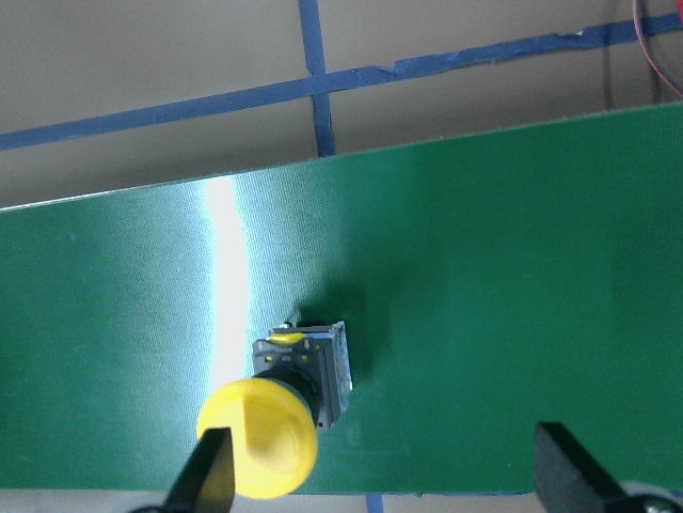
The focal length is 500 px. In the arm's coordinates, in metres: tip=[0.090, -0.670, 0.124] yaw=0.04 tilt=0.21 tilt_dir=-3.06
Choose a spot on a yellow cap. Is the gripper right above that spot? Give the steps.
Yellow cap: pixel (271, 426)
Where the gripper would land: (398, 375)
Gap right in the picture ≈ -0.034 m
Gap up in the picture ≈ 0.004 m
Picture right, in the arm's axes = (cos(yaw), sin(yaw)) = (cos(0.04), sin(0.04)) = (0.999, 0.040)
Picture up, in the arm's axes = (-sin(yaw), cos(yaw)) = (-0.040, 0.999)
Move = gap right × picture right + gap up × picture up = -0.034 × (0.999, 0.040) + 0.004 × (-0.040, 0.999) = (-0.034, 0.003) m
Goal = tip + move = (0.090, -0.670) + (-0.034, 0.003) = (0.056, -0.667) m
Distance to move = √((-0.034)² + 0.003²) = 0.034 m
Lined up (within 0.02 m)? 0.034 ≥ 0.02, so no
